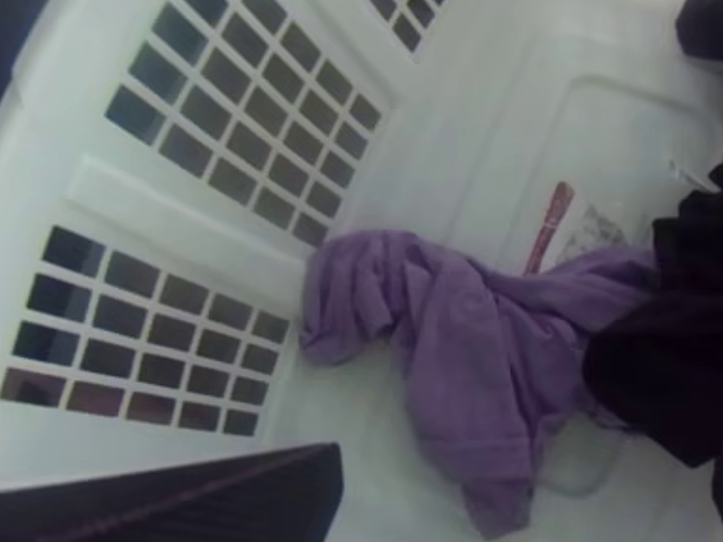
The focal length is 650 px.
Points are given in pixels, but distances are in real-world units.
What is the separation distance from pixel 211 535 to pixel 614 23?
0.45m

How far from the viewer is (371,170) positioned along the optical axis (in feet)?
1.44

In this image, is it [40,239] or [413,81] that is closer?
[40,239]

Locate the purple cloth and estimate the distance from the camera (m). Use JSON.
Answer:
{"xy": [477, 343], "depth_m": 0.347}

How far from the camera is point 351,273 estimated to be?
0.39 metres

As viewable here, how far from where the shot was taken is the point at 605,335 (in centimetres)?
29.5

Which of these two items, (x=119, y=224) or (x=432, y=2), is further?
(x=432, y=2)

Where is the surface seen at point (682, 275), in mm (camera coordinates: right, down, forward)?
(159, 2, 296)

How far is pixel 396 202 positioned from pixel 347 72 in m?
0.09

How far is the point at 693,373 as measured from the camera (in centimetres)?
27.5

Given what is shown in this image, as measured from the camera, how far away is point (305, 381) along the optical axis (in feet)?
1.36

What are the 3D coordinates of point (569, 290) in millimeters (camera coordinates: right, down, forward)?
(114, 11, 346)

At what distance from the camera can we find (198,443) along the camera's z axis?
36.0cm

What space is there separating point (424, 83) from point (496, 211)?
0.11 metres

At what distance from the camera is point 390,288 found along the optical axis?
1.249 ft

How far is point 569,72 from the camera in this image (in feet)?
1.37

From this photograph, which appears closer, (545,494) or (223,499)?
(223,499)

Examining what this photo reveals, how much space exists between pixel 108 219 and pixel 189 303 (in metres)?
0.07
